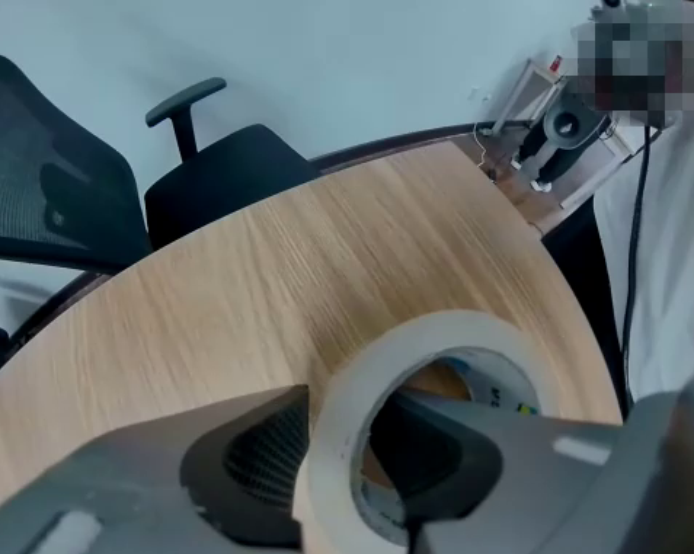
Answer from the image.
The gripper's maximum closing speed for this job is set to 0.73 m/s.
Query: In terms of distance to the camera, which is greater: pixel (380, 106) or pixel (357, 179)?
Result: Pixel (380, 106).
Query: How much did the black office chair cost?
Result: Can't tell from the photo.
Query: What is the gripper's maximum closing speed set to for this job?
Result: The maximum closing speed is set to 0.73 m/s.
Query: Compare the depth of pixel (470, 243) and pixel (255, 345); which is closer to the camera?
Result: Pixel (255, 345).
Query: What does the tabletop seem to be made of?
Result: It seems to be made of light wood or a wood-look laminate.
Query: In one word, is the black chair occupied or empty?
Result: Empty
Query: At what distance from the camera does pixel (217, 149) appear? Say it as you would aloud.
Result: Fifty-seven centimetres.
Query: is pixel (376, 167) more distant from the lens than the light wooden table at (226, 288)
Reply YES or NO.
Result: YES.
